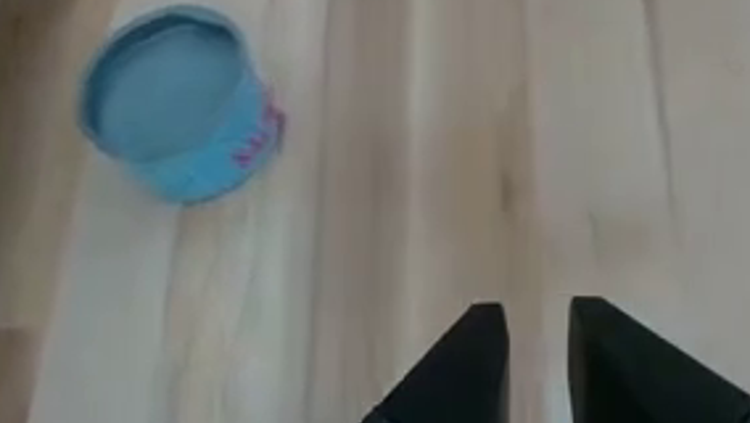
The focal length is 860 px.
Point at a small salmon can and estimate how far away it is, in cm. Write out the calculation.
Position in the image: (186, 122)
Edge pixels: (115, 35), (253, 173)
Span in pixels = sqrt((253 - 115)^2 + (173 - 35)^2) = 195 px
True span: about 7.3 cm
Distance = focal length * true span / span in pixels = 860 * 7.3 / 195 = 32.2 cm
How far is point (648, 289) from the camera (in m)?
0.274
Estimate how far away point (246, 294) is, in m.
0.297
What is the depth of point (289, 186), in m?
0.313
